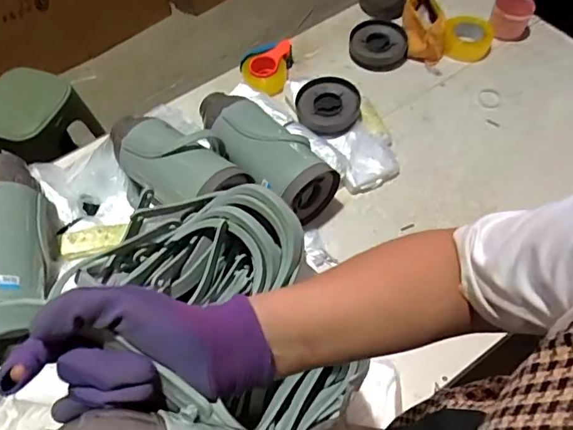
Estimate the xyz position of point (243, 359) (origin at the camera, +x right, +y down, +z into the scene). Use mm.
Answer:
(-29, 96, 318)

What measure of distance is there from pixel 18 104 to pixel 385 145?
3.886ft

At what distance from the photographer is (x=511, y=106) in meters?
1.260

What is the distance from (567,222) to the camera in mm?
314

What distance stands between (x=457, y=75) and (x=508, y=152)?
24.2 centimetres

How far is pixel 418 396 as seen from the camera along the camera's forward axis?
2.990 ft

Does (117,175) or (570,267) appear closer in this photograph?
(570,267)

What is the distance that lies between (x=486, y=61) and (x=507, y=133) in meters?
0.202

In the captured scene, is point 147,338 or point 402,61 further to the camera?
point 402,61

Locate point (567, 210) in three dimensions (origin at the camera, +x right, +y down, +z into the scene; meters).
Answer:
(0.180, -0.003, 0.321)

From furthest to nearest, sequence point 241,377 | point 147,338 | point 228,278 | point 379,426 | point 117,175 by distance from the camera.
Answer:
point 117,175
point 379,426
point 228,278
point 241,377
point 147,338

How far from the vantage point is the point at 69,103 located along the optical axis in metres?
1.634

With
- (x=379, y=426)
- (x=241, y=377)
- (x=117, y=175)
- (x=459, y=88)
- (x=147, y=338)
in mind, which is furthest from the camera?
(x=459, y=88)

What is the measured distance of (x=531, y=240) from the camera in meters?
0.331

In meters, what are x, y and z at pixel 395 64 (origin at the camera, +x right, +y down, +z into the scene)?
(0.294, -0.409, 1.331)

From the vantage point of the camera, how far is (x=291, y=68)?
1.420 m

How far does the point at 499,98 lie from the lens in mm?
1242

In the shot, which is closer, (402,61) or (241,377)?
(241,377)

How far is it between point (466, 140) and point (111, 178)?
0.890m

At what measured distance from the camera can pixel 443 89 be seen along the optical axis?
4.301 feet

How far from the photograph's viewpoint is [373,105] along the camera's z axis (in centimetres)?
128.0

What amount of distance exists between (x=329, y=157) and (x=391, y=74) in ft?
1.145

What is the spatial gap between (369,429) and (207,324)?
700 mm
